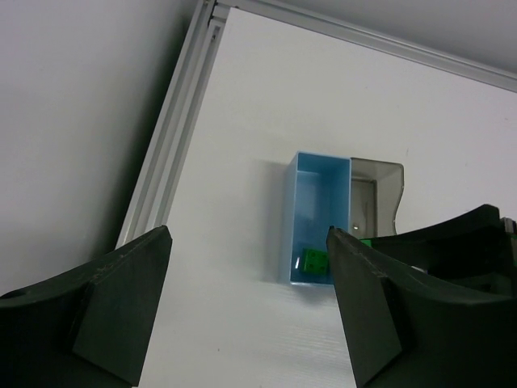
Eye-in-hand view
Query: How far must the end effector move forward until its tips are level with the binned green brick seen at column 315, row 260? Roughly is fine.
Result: About 12 centimetres along the axis.
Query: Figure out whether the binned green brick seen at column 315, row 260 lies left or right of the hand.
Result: Looks like right.
